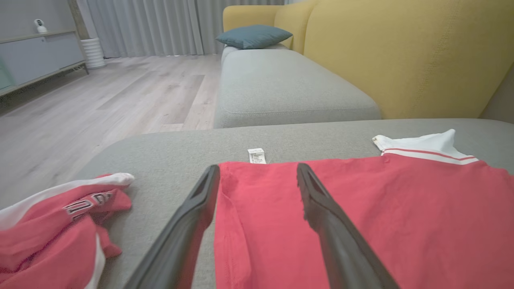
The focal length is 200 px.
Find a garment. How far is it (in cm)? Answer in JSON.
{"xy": [382, 208], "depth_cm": 23.9}
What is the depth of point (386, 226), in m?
0.221
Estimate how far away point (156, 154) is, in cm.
35.9
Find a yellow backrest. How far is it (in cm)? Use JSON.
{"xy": [401, 60], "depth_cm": 60.2}
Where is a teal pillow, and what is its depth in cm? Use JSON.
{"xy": [251, 36], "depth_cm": 150.8}
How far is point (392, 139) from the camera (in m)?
0.359
